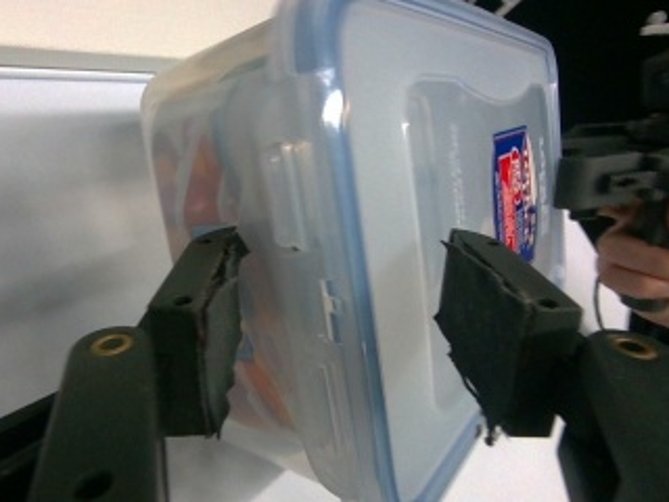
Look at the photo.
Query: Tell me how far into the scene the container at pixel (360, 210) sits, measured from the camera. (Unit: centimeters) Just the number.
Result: 9.0
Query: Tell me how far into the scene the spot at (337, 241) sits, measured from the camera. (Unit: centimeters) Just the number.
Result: 8.3
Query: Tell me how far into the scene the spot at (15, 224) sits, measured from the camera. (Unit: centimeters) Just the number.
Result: 12.8
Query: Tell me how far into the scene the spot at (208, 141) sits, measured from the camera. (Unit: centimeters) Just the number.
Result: 9.8
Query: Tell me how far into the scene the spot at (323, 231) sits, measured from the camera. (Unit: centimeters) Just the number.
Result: 8.4
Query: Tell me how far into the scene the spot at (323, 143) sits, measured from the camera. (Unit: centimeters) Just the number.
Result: 7.9
